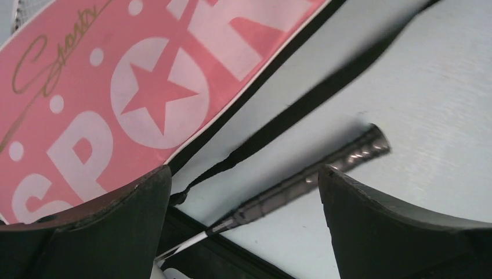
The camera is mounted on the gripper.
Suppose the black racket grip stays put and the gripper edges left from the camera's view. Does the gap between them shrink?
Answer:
no
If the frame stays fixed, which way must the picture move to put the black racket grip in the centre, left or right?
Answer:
left
